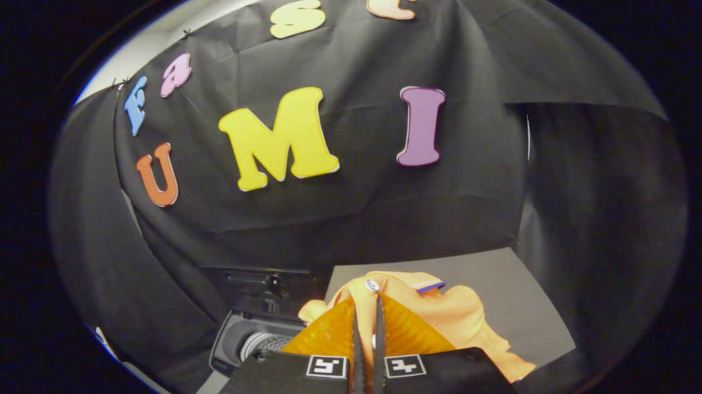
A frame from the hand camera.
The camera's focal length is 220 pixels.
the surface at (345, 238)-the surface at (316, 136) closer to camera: surface at (316, 136)
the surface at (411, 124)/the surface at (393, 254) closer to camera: surface at (411, 124)
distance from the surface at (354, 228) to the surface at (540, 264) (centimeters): 71.7
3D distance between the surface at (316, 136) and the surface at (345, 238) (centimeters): 40.5
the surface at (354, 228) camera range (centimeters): 72.7
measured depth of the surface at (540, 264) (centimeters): 51.0
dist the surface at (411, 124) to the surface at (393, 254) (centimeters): 52.1
